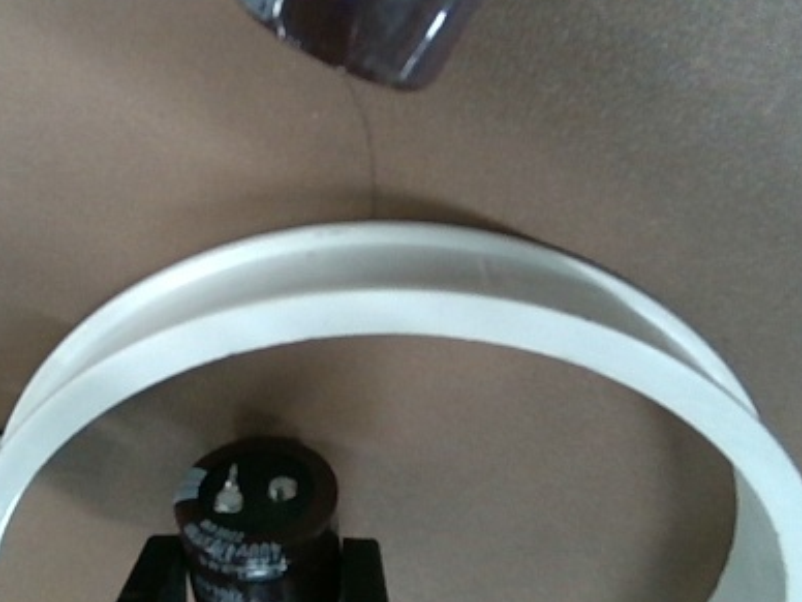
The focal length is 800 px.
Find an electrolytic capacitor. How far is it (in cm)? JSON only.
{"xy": [257, 572], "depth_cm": 13.5}
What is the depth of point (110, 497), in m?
0.172
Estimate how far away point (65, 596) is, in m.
0.191
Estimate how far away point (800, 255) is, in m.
0.133
